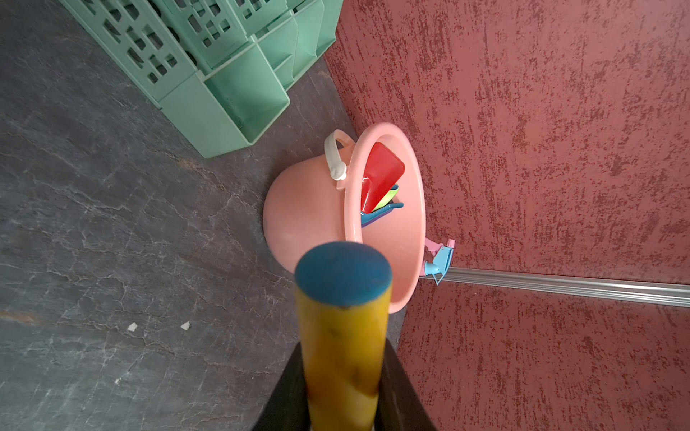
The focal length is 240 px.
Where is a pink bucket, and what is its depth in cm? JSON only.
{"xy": [312, 216], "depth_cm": 27.0}
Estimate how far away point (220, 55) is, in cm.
27.2
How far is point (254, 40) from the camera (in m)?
0.247
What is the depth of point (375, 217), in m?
0.399
